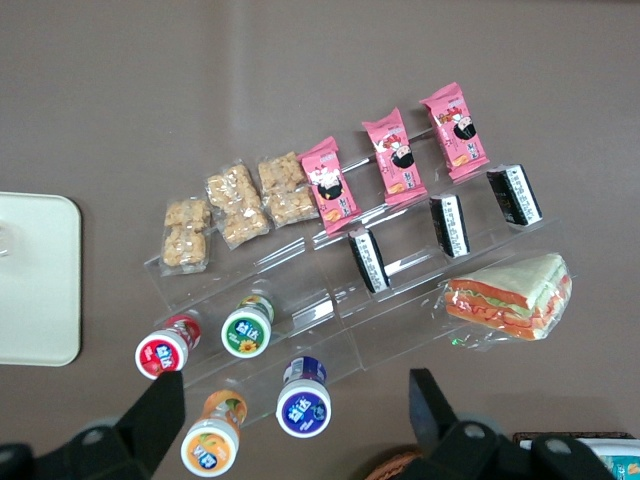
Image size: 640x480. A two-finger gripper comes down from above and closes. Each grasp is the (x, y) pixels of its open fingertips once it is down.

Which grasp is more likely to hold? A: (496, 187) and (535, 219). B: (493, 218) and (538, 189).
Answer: B

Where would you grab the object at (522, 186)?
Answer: [[490, 210], [534, 182]]

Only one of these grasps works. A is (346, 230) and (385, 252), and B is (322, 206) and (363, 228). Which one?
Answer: A

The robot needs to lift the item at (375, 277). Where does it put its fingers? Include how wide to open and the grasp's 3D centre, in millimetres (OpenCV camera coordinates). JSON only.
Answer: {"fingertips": [[348, 264], [386, 252]], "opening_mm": 50, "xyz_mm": [54, 22, 487]}

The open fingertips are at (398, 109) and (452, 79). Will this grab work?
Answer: No

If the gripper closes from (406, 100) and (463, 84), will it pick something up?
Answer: No

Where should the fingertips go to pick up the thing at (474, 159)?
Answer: [[423, 151], [475, 119]]

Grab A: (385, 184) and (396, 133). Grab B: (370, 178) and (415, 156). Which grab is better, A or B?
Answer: B

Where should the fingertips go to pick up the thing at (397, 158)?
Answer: [[368, 169], [413, 152]]

